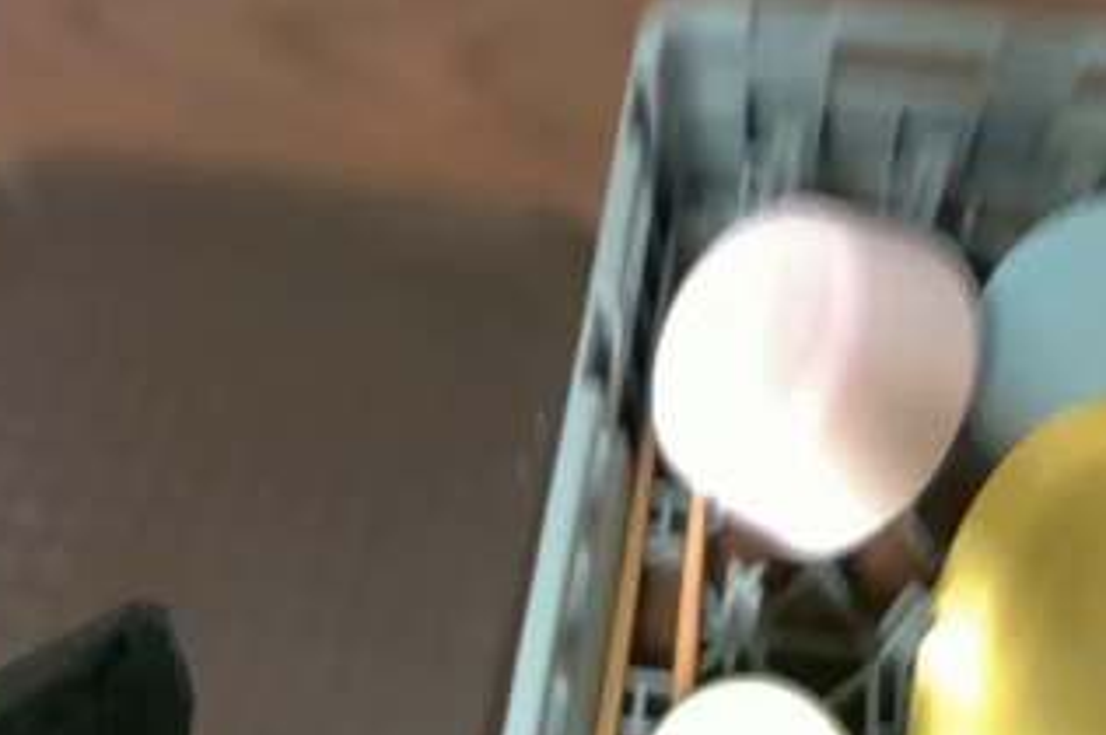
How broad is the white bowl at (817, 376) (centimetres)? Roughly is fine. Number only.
11
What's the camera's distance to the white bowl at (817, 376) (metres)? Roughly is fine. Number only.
0.34
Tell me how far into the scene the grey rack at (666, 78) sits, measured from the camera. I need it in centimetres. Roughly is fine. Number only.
43
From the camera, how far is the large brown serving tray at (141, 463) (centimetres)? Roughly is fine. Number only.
44
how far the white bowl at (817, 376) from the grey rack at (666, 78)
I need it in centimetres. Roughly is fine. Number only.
15
